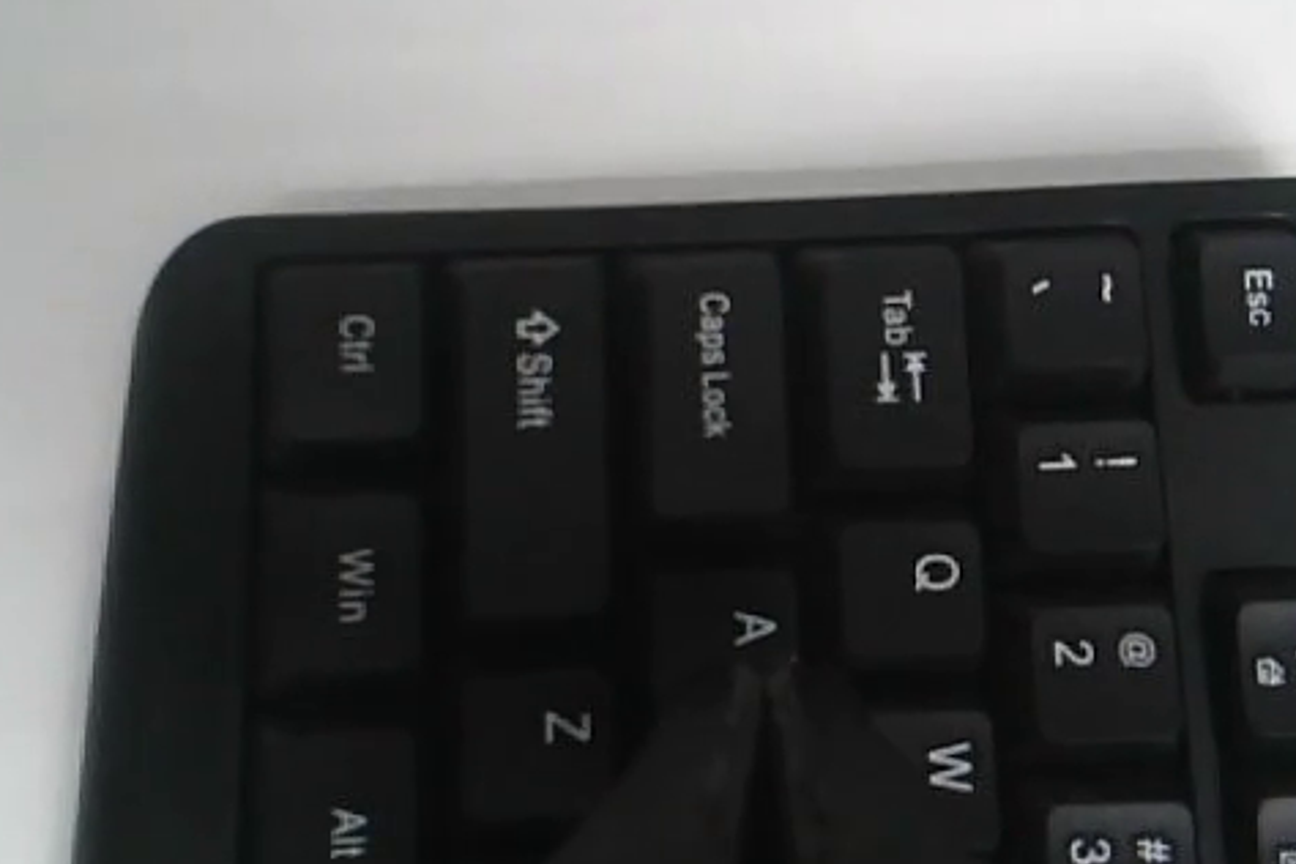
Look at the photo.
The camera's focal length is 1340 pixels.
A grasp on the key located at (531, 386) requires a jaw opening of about 0.6 inches.
